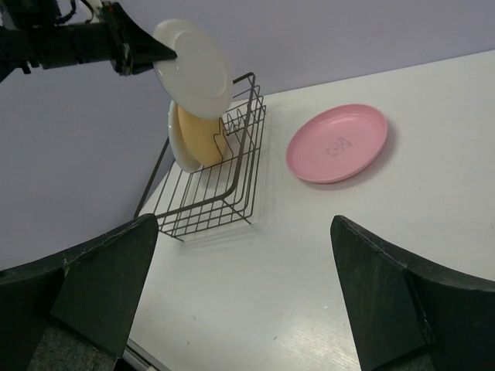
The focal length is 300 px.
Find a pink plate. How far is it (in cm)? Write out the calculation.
Location: (341, 141)
Edges: (292, 171), (383, 116)
Apparent span = √((383 - 292)² + (171 - 116)²) = 106 px
Actual span ≈ 19.5 cm
Distance from the camera = focal length × actual span / apparent span = 300 × 19.5 / 106 = 55.2 cm
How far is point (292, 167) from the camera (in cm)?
60.3
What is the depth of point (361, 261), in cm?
10.7
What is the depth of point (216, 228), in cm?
63.5
